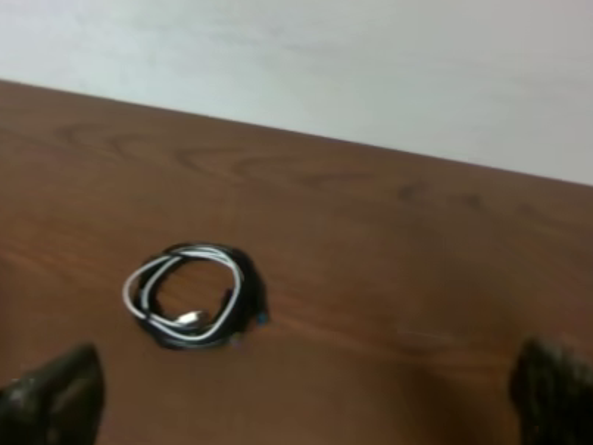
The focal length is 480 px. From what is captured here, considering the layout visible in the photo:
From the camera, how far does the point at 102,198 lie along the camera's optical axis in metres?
0.651

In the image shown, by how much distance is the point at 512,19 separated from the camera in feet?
1.811

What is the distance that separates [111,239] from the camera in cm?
60.3

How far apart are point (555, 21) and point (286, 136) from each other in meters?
0.384

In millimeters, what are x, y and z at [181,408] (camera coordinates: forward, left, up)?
(463, 111, -180)

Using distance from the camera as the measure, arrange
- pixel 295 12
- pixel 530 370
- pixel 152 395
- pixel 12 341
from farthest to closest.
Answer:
1. pixel 295 12
2. pixel 12 341
3. pixel 152 395
4. pixel 530 370

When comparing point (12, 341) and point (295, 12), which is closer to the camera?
point (12, 341)

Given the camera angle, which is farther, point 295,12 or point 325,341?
point 295,12

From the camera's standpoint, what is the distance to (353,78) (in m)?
0.660

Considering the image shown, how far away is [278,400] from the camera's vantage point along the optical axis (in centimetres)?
46.9

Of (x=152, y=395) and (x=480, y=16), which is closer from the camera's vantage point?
(x=152, y=395)

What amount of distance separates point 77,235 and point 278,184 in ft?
0.886

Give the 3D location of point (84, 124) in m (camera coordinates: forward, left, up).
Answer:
(0.760, 0.338, 0.156)

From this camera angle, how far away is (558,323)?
524 mm

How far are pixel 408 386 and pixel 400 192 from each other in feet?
0.906

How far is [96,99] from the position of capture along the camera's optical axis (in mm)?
807

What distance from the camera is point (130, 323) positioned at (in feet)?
1.717

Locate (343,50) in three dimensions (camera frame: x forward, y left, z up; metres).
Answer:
(0.633, -0.063, 0.228)

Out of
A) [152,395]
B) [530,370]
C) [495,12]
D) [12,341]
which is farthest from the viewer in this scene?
[495,12]

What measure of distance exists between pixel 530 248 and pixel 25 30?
80.7cm

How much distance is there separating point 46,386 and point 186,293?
1.588 ft

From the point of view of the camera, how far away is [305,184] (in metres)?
0.667

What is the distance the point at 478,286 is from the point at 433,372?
0.127m
